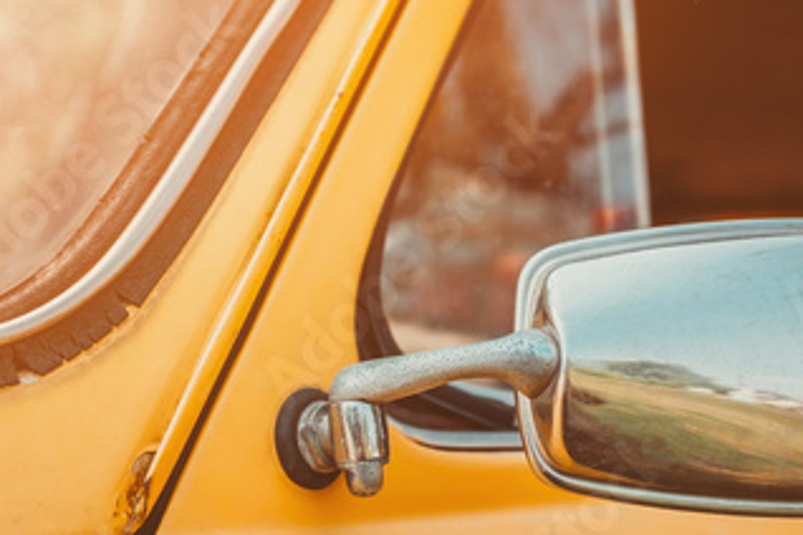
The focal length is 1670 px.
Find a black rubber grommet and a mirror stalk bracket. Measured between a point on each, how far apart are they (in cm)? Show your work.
Black rubber grommet: at (291, 440), depth ≈ 67.6 cm
Mirror stalk bracket: at (402, 377), depth ≈ 61.9 cm
Offset across the image ≈ 5.5 cm
Depth offset = 67.6 − 61.9 = 5.7 cm
Distance = √(offset across the image² + depth offset²) = √(5.5² + 5.7²) = 7.9 cm
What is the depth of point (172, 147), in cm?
67.7
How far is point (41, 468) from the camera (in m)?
0.63
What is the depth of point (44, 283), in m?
0.65
